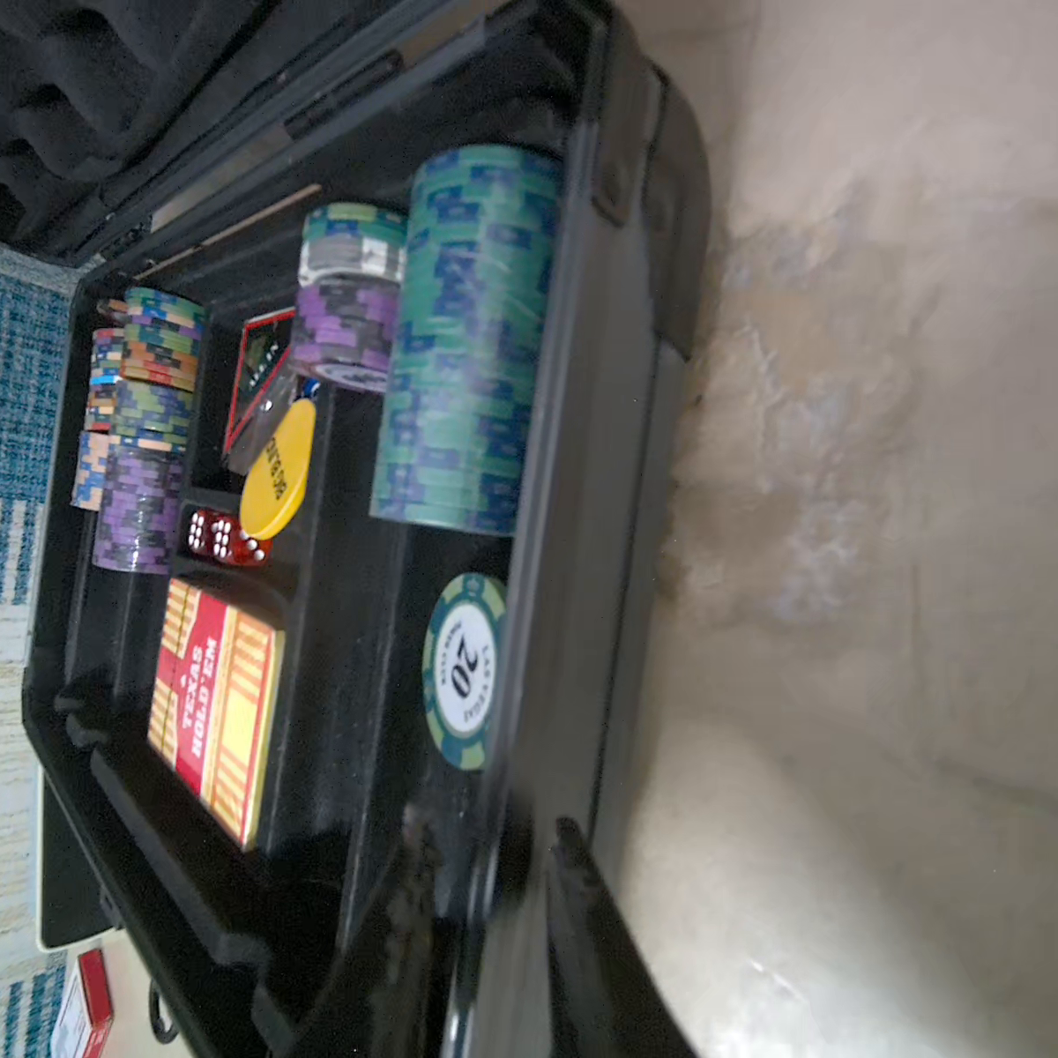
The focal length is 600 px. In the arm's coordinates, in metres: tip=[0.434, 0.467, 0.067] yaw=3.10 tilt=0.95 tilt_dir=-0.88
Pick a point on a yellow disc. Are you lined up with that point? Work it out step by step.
Yellow disc: pixel (272, 494)
Where the gripper would land if it went straight down: (493, 864)
Gap right in the image ≈ -0.133 m
Gap up in the image ≈ 0.082 m
Image right, in the arm's axes = (cos(yaw), sin(yaw)) = (cos(3.10), sin(3.10)) = (-0.999, 0.042)
Image up, in the arm's axes = (-sin(yaw), cos(yaw)) = (-0.042, -0.999)
Move = gap right × image right + gap up × image up = -0.133 × (-0.999, 0.042) + 0.082 × (-0.042, -0.999) = (0.129, -0.088) m
New position = tip + move = (0.434, 0.467) + (0.129, -0.088) = (0.563, 0.379) m
Length of the move = √(0.129² + (-0.088)²) = 0.156 m
Lined up (within 0.02 m)? 0.156 ≥ 0.02, so no
